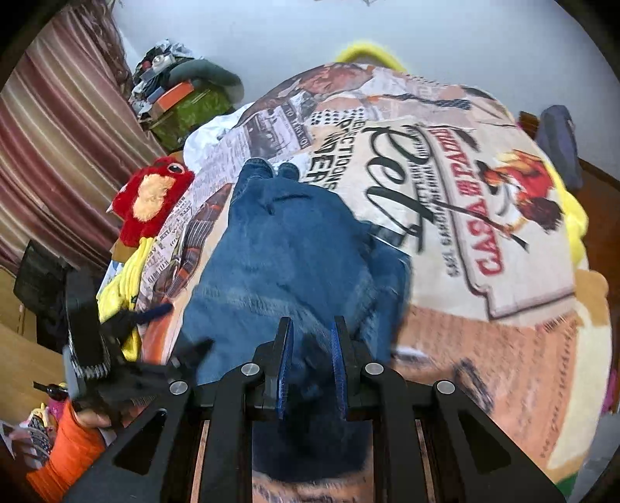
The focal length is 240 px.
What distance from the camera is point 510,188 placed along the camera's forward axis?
0.24 metres

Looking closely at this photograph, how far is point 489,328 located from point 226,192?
1.526 ft

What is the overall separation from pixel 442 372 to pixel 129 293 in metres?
0.55

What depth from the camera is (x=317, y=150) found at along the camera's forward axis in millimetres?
371

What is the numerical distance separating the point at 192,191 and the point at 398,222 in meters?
0.47

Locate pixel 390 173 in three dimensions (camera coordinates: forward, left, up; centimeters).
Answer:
(27.4, -9.8, 11.0)

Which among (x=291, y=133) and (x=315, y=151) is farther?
(x=291, y=133)

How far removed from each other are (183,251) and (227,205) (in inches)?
4.94

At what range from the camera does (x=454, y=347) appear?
0.19 m

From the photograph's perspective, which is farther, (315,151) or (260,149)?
(260,149)

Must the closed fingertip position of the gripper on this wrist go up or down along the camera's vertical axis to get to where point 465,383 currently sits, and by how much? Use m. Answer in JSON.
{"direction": "down", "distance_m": 0.083}

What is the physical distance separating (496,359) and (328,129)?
0.46 metres

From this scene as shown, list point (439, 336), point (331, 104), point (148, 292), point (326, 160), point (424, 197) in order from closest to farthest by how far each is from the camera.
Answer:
point (439, 336) < point (424, 197) < point (326, 160) < point (148, 292) < point (331, 104)

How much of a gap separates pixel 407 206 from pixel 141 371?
322 millimetres

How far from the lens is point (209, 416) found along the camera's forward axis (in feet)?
0.20

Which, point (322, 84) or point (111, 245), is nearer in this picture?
point (322, 84)

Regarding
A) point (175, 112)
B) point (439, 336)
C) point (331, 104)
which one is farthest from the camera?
point (175, 112)

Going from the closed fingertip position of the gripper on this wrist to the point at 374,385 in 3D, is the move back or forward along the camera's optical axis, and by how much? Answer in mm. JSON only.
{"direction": "back", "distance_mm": 59}

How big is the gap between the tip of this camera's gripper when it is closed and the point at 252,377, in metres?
0.06

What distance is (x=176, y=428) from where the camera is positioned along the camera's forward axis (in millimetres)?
45

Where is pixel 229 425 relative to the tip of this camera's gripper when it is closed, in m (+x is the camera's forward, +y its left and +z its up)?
(-0.079, 0.024, -0.008)

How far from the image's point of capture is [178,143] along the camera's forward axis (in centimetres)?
132.8

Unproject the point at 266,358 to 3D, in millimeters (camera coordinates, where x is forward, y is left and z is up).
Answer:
(85, 18, -38)

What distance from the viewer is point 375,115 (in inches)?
15.36

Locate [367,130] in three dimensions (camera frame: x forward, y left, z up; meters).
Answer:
(0.333, -0.087, 0.210)

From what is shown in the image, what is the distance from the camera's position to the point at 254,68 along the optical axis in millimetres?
1129

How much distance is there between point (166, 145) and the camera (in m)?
1.36
